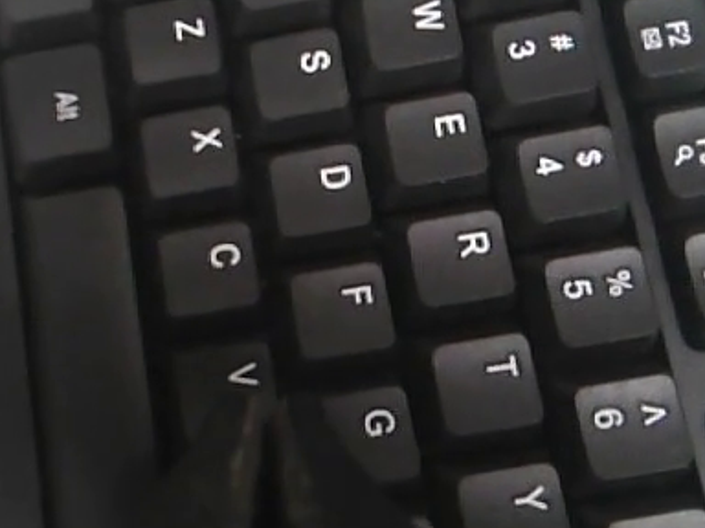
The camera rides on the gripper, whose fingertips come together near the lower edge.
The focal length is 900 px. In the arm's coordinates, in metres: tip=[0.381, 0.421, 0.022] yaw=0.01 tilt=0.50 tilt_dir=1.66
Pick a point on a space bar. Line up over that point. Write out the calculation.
Space bar: pixel (96, 428)
Going straight down, the gripper lands at: (267, 499)
Gap right in the picture ≈ -0.025 m
Gap up in the picture ≈ 0.009 m
Picture right, in the arm's axes = (cos(yaw), sin(yaw)) = (cos(0.01), sin(0.01)) = (1.000, 0.010)
Picture up, in the arm's axes = (-sin(yaw), cos(yaw)) = (-0.010, 1.000)
Move = gap right × picture right + gap up × picture up = -0.025 × (1.000, 0.010) + 0.009 × (-0.010, 1.000) = (-0.025, 0.009) m
New position = tip + move = (0.381, 0.421) + (-0.025, 0.009) = (0.356, 0.430) m
Length of the move = √((-0.025)² + 0.009²) = 0.027 m
Lined up before moving (within 0.02 m)? 0.027 ≥ 0.02, so no
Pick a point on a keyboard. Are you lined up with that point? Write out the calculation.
Keyboard: pixel (423, 143)
Going straight down, the gripper lands at: (267, 499)
Gap right in the picture ≈ 0.024 m
Gap up in the picture ≈ 0.053 m
Picture right, in the arm's axes = (cos(yaw), sin(yaw)) = (cos(0.01), sin(0.01)) = (1.000, 0.010)
Picture up, in the arm's axes = (-sin(yaw), cos(yaw)) = (-0.010, 1.000)
Move = gap right × picture right + gap up × picture up = 0.024 × (1.000, 0.010) + 0.053 × (-0.010, 1.000) = (0.023, 0.053) m
New position = tip + move = (0.381, 0.421) + (0.023, 0.053) = (0.404, 0.474) m
Length of the move = √(0.023² + 0.053²) = 0.058 m
Lined up (within 0.02 m)? 0.058 ≥ 0.02, so no
